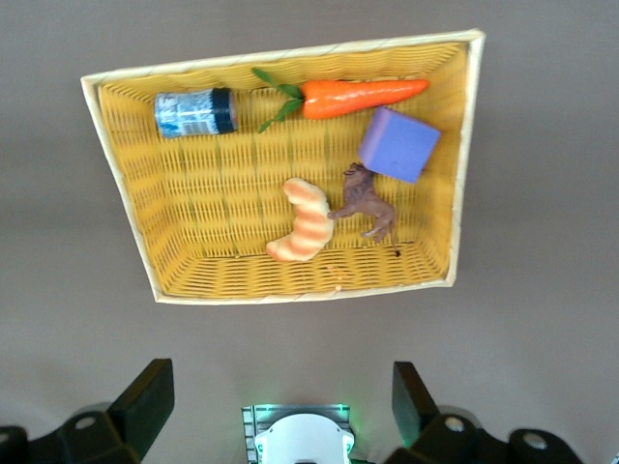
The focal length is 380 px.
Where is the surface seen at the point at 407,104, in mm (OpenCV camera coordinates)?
(111, -150, 434)

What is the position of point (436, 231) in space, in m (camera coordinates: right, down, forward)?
(0.158, -0.003, 0.473)

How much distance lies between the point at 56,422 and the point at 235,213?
548mm

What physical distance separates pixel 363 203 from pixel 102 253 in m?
0.37

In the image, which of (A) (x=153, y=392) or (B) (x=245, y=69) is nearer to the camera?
(A) (x=153, y=392)

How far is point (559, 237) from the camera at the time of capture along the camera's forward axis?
52.2 cm

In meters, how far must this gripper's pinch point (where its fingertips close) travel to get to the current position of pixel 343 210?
0.32

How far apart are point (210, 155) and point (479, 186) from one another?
0.35 meters

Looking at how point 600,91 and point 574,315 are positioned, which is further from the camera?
point 574,315

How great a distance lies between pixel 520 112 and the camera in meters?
0.45

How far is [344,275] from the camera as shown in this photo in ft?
1.63

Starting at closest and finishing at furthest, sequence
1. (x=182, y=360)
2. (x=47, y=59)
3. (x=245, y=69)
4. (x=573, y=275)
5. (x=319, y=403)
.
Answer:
(x=245, y=69)
(x=47, y=59)
(x=573, y=275)
(x=182, y=360)
(x=319, y=403)

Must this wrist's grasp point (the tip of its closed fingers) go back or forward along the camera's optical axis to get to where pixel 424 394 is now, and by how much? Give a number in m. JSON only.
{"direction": "back", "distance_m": 0.043}

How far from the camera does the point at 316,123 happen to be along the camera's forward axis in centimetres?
44.3

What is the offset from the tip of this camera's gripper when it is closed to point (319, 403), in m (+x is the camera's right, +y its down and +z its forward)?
(0.025, 0.245, 0.505)

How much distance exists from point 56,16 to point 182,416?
0.63 m

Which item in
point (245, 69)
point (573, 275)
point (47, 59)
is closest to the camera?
point (245, 69)

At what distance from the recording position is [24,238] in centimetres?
50.5

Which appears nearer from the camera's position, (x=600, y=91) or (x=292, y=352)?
(x=600, y=91)

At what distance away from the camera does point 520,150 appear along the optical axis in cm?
46.6

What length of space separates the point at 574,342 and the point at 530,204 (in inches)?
11.15

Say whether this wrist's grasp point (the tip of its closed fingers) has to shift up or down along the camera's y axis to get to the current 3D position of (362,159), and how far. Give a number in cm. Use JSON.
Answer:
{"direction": "up", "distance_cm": 14.5}

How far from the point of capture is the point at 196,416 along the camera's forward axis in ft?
2.22

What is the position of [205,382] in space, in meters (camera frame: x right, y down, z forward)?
(-0.182, 0.255, 0.637)

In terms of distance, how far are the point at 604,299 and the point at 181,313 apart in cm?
65.0

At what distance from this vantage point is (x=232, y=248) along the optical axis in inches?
20.45

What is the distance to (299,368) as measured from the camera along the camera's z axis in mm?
627
